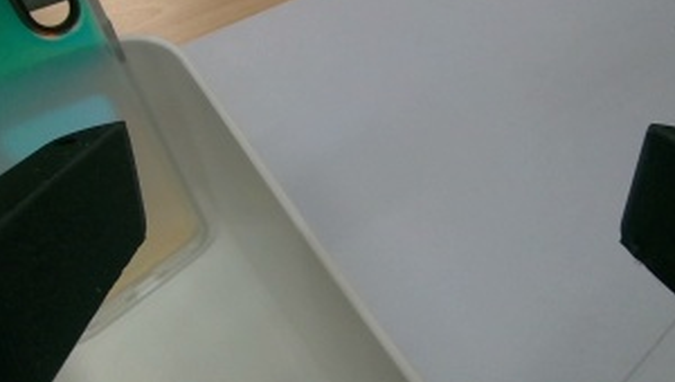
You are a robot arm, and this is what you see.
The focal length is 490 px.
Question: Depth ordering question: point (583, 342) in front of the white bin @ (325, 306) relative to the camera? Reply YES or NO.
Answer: NO

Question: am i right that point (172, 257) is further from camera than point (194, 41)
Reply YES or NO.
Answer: NO

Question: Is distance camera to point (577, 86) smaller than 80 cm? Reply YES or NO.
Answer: YES

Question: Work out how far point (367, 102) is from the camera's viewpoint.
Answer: Approximately 29.7 cm

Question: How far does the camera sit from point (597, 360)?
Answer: Approximately 23.2 cm

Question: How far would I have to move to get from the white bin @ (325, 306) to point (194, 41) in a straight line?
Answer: Approximately 21.3 cm

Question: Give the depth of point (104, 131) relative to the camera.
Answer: Approximately 8.1 cm

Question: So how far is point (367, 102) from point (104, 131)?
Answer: Approximately 22.9 cm

